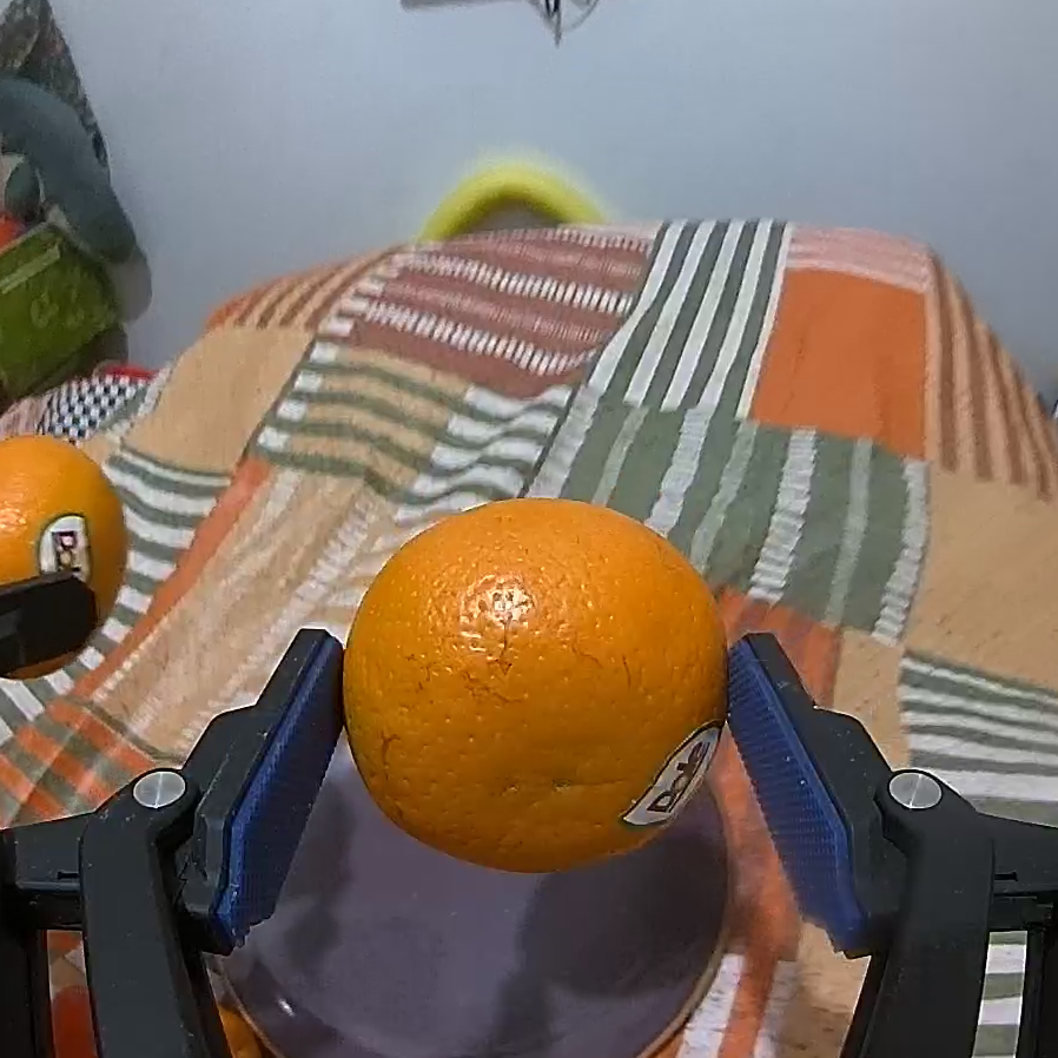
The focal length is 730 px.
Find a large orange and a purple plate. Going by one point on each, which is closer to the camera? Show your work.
Large orange: pixel (535, 667), depth ≈ 10.1 cm
Purple plate: pixel (423, 982), depth ≈ 20.3 cm
Comparison: 10.1 < 20.3
Answer: large orange
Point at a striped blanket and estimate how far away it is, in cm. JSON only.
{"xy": [797, 402], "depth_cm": 42.2}
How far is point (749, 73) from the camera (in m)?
1.002
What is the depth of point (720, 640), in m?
0.114
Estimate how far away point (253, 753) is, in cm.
8.1
